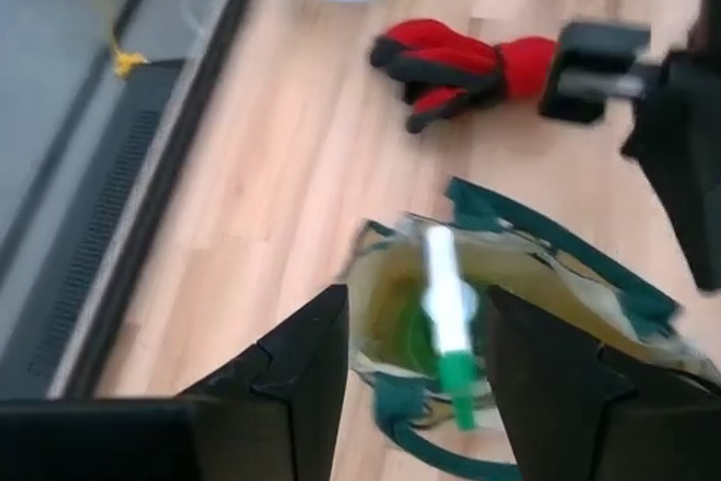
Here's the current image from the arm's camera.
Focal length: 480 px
How big is the gap between the gripper tips and the spray bottle at (446, 323)? Report lengths in mm. Return JSON.
=> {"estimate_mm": 106}
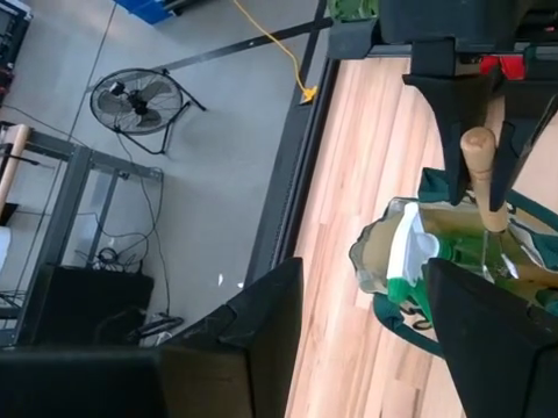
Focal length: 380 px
How big is the gap between the gripper tips and the wooden-handled hand rake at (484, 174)? Report lengths in mm. Return JSON.
=> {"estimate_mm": 120}
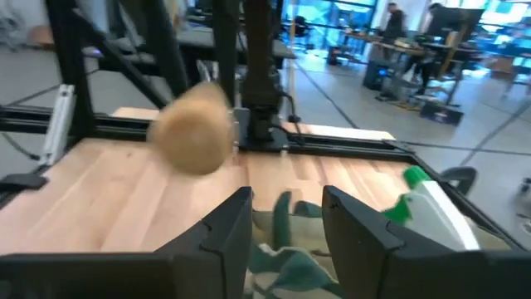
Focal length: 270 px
How big is the gap between the gripper tips and the green strap at (282, 208)? Report lengths in mm. Return JSON.
=> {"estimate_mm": 85}
